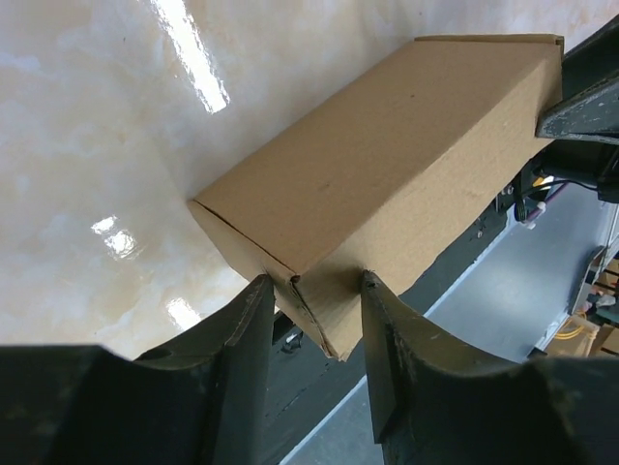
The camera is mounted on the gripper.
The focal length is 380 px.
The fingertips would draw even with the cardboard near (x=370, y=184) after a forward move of 3.2 cm.
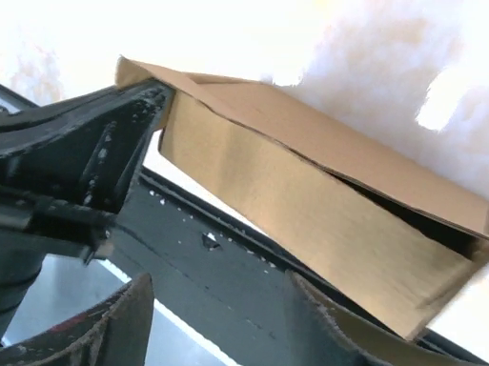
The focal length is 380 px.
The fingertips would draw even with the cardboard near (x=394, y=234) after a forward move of 2.1 cm.
